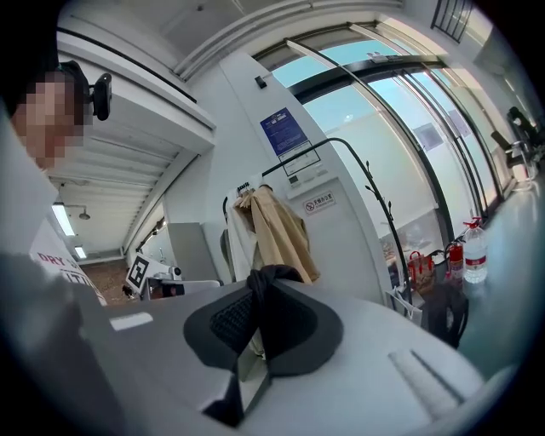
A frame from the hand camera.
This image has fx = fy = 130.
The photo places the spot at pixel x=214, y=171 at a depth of 1.40 meters.
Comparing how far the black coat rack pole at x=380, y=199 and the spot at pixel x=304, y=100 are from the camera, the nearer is the black coat rack pole at x=380, y=199.
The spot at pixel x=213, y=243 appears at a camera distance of 1.39 meters.
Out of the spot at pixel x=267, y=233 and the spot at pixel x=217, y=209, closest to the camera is the spot at pixel x=267, y=233.
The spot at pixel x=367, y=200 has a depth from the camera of 1.06 meters.
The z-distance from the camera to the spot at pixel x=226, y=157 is 1.32 meters.
